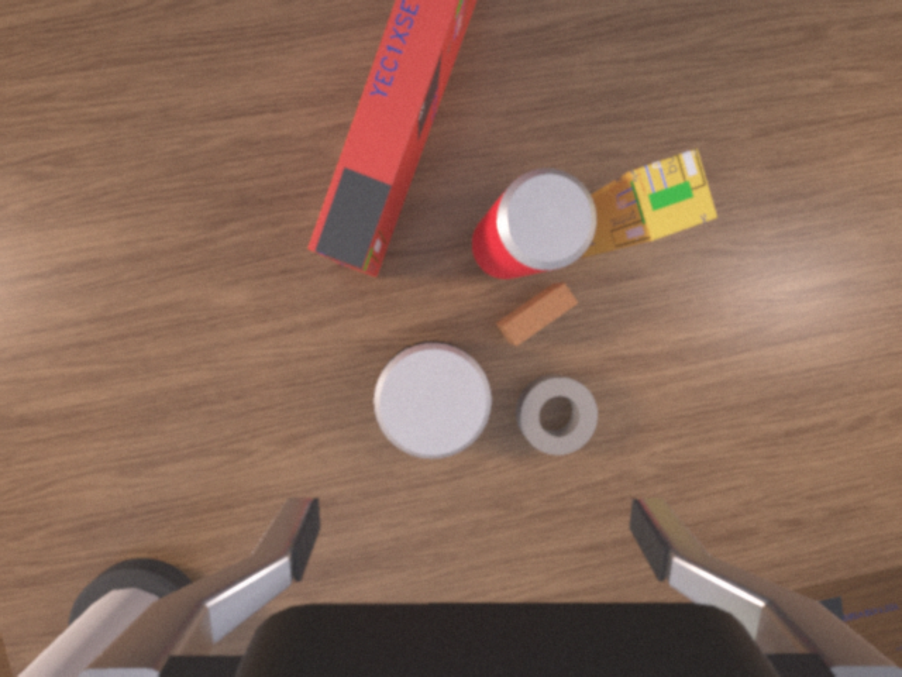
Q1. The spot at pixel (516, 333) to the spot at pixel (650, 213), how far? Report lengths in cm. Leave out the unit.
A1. 12.9

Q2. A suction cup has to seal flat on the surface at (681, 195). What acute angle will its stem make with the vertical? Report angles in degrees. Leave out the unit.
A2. 0

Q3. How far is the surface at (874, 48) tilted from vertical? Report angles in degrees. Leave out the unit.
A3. 90

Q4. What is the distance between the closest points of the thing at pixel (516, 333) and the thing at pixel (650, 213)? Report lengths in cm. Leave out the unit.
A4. 2.9

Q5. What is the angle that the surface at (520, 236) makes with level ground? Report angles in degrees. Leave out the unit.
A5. 1

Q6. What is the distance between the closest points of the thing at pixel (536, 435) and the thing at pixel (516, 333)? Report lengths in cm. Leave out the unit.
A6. 3.6

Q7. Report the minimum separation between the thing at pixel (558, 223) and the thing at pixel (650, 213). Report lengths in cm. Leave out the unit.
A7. 2.7

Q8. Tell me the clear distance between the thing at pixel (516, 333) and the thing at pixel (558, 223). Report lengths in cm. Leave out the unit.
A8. 1.9

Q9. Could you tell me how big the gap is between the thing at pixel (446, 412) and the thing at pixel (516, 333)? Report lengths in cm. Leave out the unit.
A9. 3.0

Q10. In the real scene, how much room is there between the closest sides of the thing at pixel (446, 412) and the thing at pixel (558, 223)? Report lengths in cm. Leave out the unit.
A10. 6.0

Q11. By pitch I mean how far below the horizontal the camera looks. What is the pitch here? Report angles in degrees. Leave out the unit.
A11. 84

